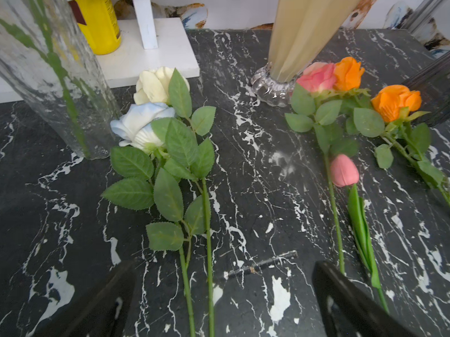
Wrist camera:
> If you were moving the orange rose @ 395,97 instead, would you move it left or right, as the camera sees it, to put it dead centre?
left
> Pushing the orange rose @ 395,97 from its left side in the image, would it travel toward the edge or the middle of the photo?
the edge
